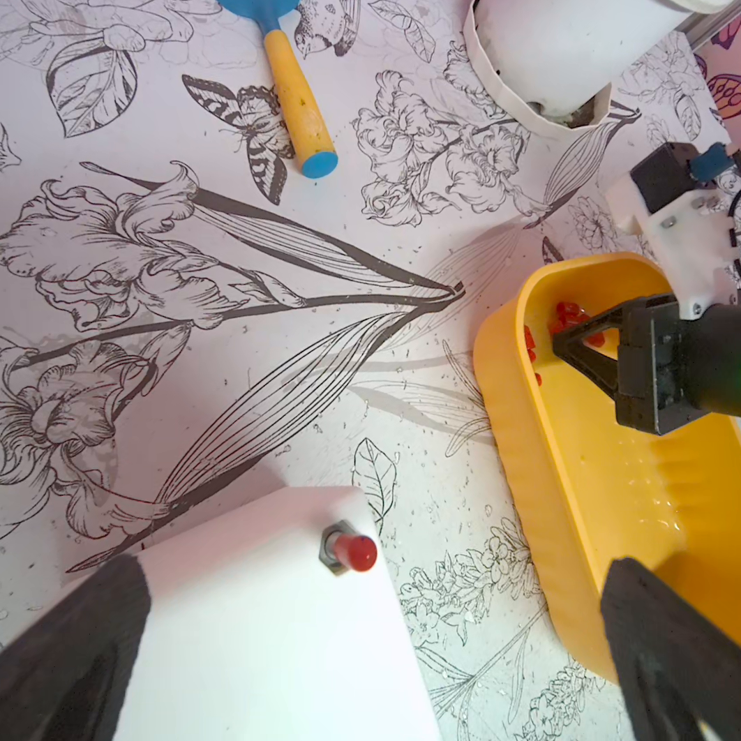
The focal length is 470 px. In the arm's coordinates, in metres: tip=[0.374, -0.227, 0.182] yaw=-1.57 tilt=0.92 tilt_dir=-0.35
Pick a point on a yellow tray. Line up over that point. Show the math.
Yellow tray: at (616, 493)
Spot straight below the gripper: (298, 560)
Gap right in the picture ≈ 0.267 m
Gap up in the picture ≈ 0.025 m
Picture right, in the arm's axes = (cos(yaw), sin(yaw)) = (cos(-1.57), sin(-1.57)) = (0.001, -1.000)
Picture up, in the arm's axes = (-sin(yaw), cos(yaw)) = (1.000, 0.001)
Move = gap right × picture right + gap up × picture up = 0.267 × (0.001, -1.000) + 0.025 × (1.000, 0.001) = (0.025, -0.267) m
Goal = tip + move = (0.374, -0.227) + (0.025, -0.267) = (0.399, -0.494) m
Distance to move = √(0.025² + (-0.267)²) = 0.268 m
Already lined up (within 0.02 m)? 0.268 ≥ 0.02, so no
